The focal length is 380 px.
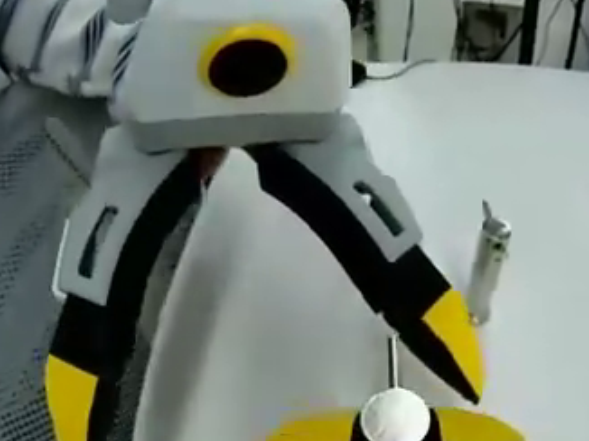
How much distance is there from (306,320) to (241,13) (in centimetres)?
15.8

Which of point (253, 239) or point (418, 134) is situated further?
point (418, 134)

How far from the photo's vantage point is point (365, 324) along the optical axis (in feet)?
0.635

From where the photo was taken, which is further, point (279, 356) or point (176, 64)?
point (279, 356)

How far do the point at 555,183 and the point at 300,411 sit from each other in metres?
0.251

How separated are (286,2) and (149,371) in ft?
0.629

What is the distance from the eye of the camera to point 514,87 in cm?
39.4

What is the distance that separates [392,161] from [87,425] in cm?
27.6

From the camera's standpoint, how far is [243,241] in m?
0.260

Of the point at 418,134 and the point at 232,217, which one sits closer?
the point at 232,217

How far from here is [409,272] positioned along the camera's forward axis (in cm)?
13.7

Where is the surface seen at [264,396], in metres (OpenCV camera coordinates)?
(-0.018, 0.084, 0.173)

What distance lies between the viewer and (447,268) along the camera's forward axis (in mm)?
210

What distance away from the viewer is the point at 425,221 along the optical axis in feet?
0.798

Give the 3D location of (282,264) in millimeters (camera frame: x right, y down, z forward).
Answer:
(-8, 27, 237)

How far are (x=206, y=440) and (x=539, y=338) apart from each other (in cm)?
17.6

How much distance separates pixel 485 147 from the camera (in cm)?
30.0

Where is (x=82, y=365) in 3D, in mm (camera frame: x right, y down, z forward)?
(-70, 43, 103)

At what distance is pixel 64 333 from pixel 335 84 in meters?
0.118

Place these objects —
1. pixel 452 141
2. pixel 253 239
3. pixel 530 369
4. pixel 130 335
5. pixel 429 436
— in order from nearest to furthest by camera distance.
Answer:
pixel 429 436 → pixel 130 335 → pixel 530 369 → pixel 253 239 → pixel 452 141

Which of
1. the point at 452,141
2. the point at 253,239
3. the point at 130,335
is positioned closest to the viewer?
the point at 130,335

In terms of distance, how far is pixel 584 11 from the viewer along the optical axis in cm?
135.4

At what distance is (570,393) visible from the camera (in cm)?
13.5
